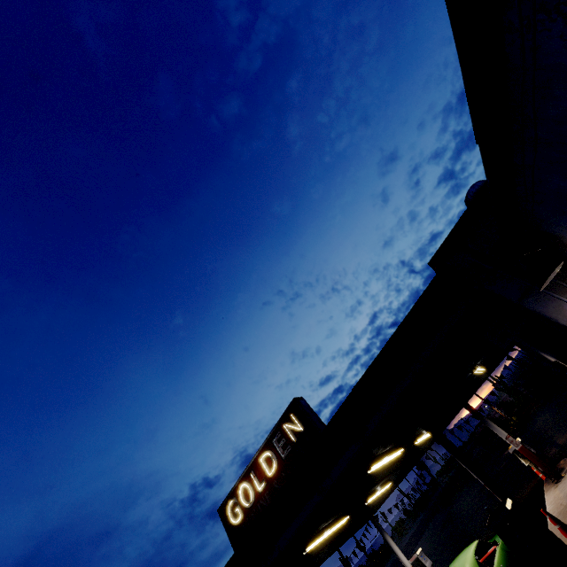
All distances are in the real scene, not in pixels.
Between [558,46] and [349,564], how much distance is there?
6905 cm

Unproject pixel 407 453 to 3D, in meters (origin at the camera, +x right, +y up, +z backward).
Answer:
(5.89, -8.08, -13.50)

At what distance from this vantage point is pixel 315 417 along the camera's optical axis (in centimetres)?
895

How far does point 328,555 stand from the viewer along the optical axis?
45.0 ft

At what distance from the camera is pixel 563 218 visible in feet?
11.1

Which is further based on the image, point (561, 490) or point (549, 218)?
point (561, 490)

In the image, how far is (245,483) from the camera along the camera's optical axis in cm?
982

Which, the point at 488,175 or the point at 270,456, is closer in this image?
the point at 488,175

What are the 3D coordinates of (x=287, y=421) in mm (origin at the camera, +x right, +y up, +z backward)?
(131, -4533, -9328)

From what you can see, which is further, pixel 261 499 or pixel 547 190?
pixel 261 499

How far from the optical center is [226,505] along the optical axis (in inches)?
400

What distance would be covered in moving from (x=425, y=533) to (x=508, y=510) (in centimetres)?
3537

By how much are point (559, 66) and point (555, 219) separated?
237 centimetres

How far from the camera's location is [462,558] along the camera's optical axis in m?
7.30

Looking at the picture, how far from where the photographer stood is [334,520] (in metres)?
10.5

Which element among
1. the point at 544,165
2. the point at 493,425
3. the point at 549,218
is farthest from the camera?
the point at 493,425

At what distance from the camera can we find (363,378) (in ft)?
19.3

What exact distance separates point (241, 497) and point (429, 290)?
31.0ft

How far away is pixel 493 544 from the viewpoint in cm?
770

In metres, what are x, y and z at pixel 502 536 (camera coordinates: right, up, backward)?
(4.58, -5.28, -5.92)

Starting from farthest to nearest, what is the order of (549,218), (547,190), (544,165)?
(549,218)
(547,190)
(544,165)

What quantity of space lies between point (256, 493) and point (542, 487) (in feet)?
42.6

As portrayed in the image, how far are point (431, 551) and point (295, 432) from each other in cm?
2244
